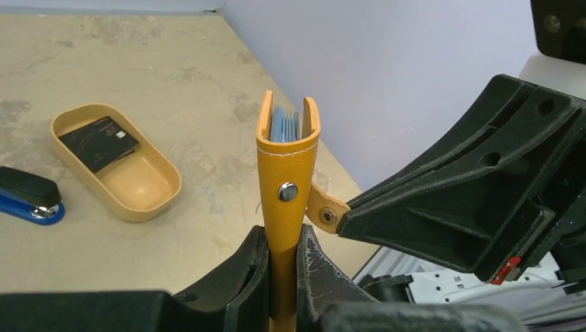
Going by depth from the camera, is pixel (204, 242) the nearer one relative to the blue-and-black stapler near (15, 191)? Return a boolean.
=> False
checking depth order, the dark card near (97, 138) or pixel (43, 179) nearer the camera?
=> Pixel (43, 179) sits closer.
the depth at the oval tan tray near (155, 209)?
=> It's roughly 0.471 metres from the lens.
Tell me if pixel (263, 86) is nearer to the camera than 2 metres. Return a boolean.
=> True
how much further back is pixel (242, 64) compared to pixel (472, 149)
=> 0.649 metres more distance.
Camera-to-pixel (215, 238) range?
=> That's 0.533 metres.
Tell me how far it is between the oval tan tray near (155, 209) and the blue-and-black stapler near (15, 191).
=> ~0.153 metres
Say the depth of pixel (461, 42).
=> Maybe 0.603 metres.
